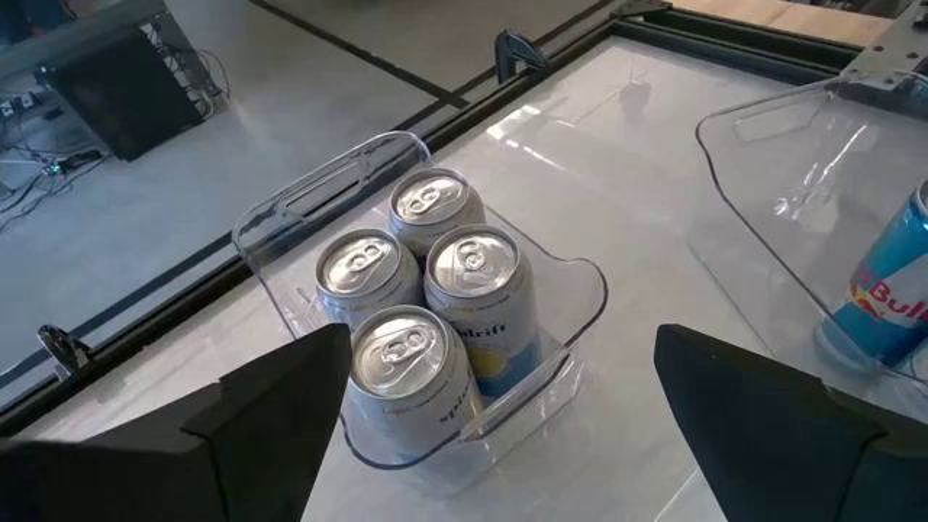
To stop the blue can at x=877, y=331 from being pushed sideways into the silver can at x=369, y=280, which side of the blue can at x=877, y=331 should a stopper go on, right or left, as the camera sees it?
left
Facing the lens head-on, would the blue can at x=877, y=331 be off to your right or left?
left
